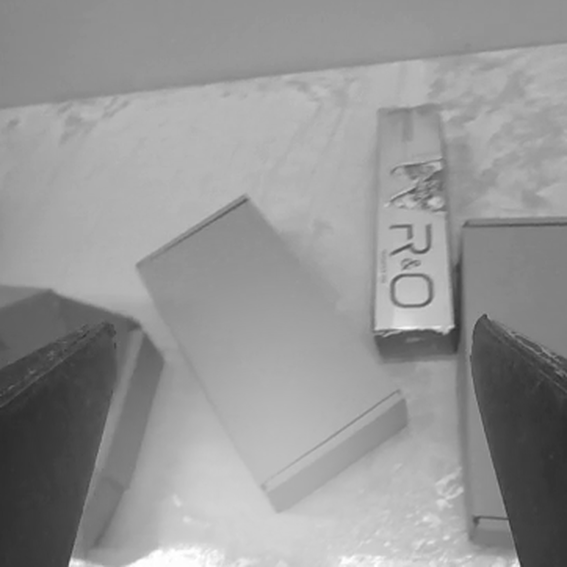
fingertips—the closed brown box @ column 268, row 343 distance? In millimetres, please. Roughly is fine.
Something like 220 mm.
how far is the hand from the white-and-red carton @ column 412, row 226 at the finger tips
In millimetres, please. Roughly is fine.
It measures 268 mm.
